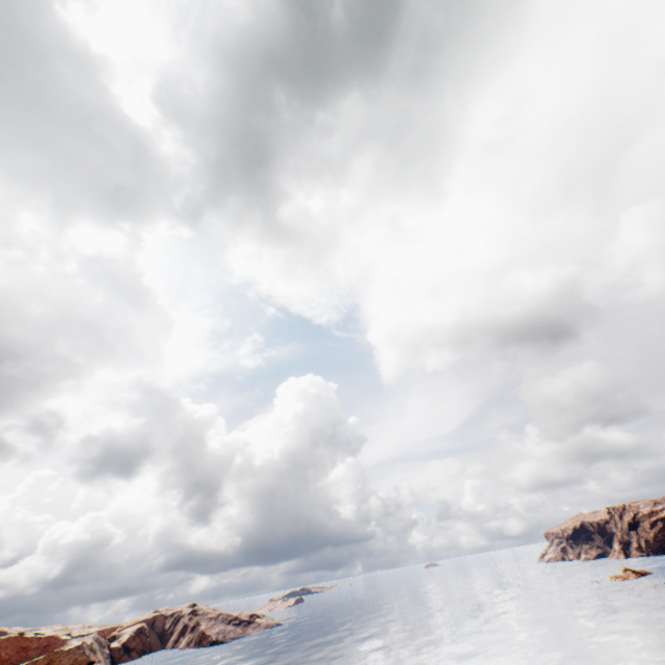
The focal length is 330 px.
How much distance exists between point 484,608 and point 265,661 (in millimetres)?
49377

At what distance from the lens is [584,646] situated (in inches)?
1642

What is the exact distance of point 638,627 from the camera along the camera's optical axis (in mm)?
45094

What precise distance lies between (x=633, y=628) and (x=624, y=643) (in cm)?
745

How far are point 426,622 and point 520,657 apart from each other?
37.6 meters

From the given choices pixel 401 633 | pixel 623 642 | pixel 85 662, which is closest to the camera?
pixel 623 642

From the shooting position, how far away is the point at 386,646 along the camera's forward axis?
59750 millimetres

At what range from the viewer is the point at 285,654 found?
227ft

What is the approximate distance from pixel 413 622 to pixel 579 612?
34.8 m

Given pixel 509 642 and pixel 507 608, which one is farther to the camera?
pixel 507 608

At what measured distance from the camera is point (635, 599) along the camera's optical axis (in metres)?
59.6

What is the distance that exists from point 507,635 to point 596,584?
4517cm

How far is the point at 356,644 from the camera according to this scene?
65.2 metres

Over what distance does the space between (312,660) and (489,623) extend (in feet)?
109

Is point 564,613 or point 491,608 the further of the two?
point 491,608

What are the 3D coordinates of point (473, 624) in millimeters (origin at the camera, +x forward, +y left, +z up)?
(63219, -26769, -55613)

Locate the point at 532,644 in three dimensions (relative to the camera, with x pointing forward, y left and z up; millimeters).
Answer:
(46250, -27822, -43432)

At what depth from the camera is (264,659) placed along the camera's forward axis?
68188 mm

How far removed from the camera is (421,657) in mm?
50000

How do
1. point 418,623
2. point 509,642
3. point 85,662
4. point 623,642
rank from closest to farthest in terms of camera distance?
point 623,642 < point 509,642 < point 418,623 < point 85,662

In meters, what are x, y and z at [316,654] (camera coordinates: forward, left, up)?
(64.12, 3.11, -62.02)

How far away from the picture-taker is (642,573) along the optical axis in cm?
7906
